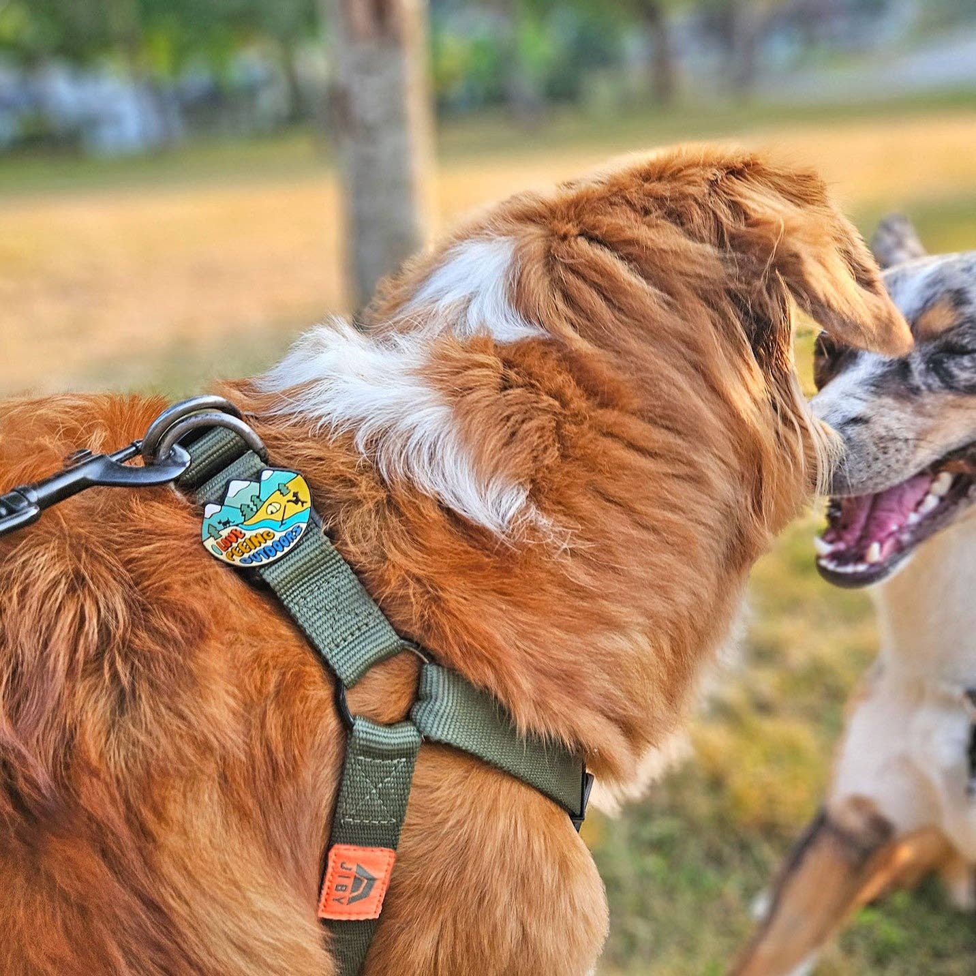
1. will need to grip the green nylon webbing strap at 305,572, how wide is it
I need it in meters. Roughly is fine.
About 0.03 m.
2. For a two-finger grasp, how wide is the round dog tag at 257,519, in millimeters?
About 52 mm.
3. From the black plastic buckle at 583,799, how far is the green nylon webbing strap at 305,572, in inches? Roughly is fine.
About 7 in.
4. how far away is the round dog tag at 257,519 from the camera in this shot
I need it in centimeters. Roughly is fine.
About 64 cm.
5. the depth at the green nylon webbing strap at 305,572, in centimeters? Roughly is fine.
About 64 cm.
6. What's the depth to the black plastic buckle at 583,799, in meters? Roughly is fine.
About 0.69 m.
